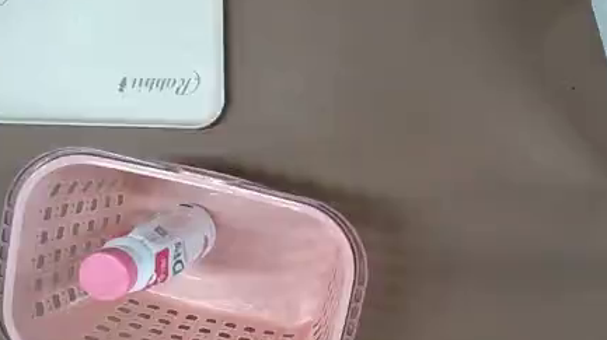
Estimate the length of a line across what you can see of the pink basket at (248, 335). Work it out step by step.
Real size ≈ 29.6 cm
Edge pixels: (0, 245), (356, 318)
Apparent size = √((356 - 0)² + (318 - 245)²) = 363 px
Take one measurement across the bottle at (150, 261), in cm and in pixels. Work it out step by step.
Real size ≈ 5.0 cm
Edge pixels: (133, 229), (161, 281)
Apparent size = √((161 - 133)² + (281 - 229)²) = 59 px
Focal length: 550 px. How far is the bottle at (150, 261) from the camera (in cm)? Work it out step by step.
Distance = focal length × real size / apparent size = 550 × 5.0 / 59 = 46.6 cm
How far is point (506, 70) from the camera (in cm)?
59.8
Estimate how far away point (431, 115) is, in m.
0.60
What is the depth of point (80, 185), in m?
0.50
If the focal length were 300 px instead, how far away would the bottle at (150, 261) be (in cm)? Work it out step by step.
Distance = focal length × real size / apparent size = 300 × 5.0 / 59 = 25.4 cm
